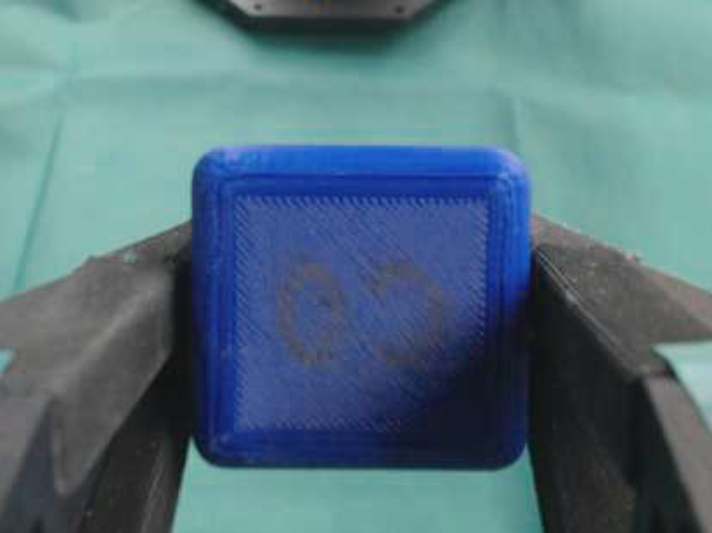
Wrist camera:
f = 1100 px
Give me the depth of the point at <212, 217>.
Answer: It's roughly 5.4 inches from the lens.
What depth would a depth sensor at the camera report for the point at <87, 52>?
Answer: About 23.3 inches.
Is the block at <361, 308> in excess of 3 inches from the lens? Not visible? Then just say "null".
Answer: yes
